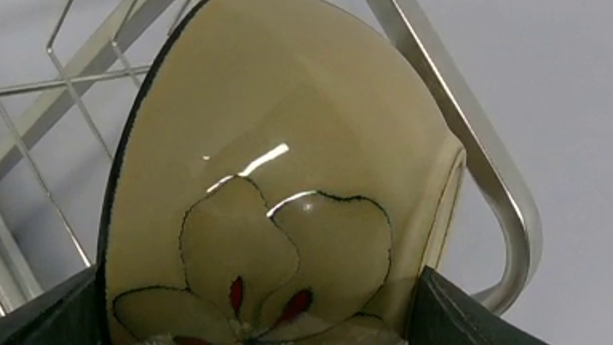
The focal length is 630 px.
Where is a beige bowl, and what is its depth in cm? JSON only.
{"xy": [288, 168], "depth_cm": 11.5}
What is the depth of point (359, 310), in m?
0.122
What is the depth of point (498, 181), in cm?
22.2
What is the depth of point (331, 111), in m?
0.118
